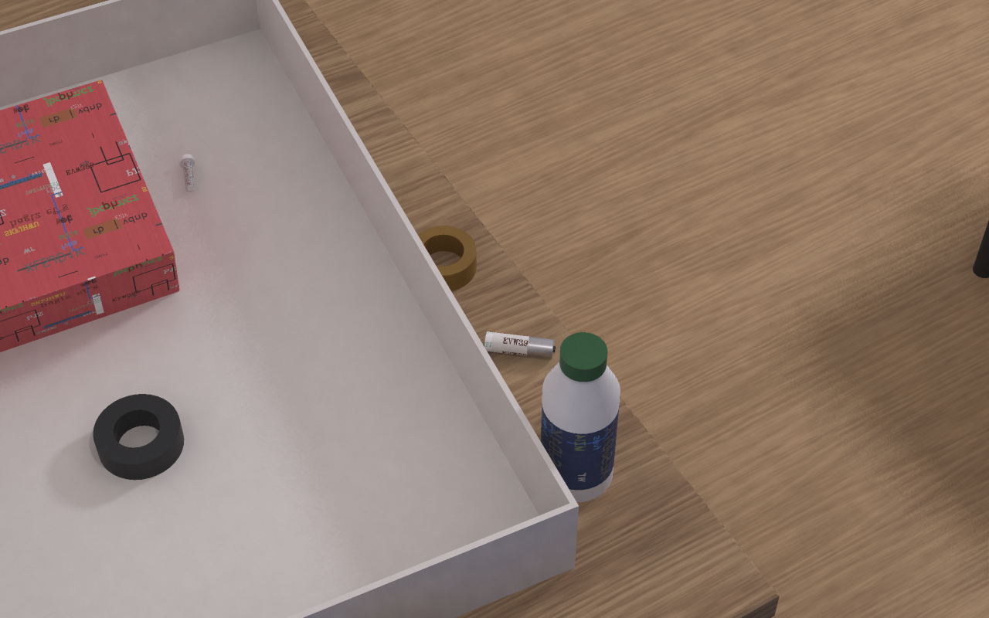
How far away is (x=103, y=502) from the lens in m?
1.128

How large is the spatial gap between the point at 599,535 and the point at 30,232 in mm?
460

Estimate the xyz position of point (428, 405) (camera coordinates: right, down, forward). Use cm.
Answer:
(-4.7, 6.9, 118.0)

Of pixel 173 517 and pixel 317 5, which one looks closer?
pixel 173 517

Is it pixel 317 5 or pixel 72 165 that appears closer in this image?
pixel 72 165

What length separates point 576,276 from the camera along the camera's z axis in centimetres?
223.8

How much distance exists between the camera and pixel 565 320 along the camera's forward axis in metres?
2.190

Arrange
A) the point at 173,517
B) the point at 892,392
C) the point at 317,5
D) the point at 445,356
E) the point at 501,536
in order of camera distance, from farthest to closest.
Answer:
the point at 317,5, the point at 892,392, the point at 445,356, the point at 173,517, the point at 501,536

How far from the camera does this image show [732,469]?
203.8 centimetres

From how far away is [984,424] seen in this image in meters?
2.080

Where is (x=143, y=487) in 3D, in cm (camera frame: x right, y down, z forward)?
(-24.1, 12.3, 113.6)

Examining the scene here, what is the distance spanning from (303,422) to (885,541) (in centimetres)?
102.0

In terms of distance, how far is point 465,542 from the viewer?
3.632 ft

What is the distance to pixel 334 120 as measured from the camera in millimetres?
1290

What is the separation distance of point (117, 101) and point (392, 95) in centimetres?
110.8

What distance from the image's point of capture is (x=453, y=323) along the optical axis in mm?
1161

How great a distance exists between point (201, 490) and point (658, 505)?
0.313 m
